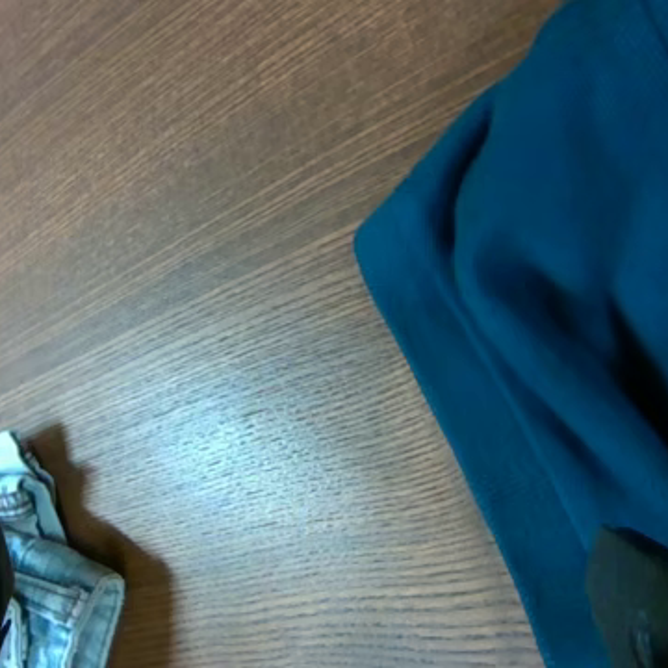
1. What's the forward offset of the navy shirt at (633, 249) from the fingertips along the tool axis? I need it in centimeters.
4.9
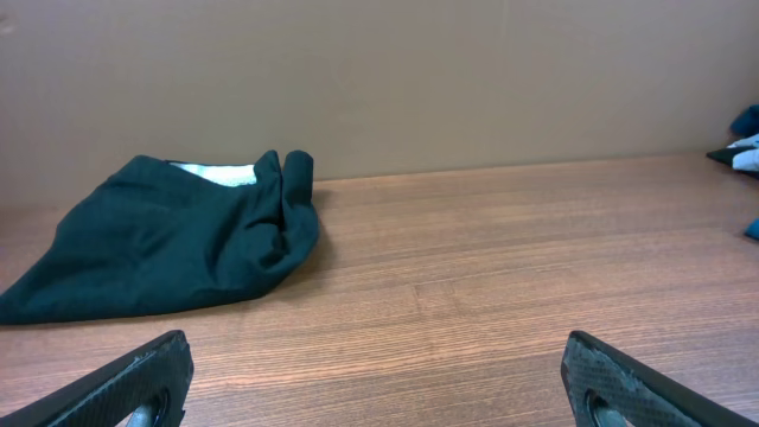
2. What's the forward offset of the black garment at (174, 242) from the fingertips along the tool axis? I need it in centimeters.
26.1
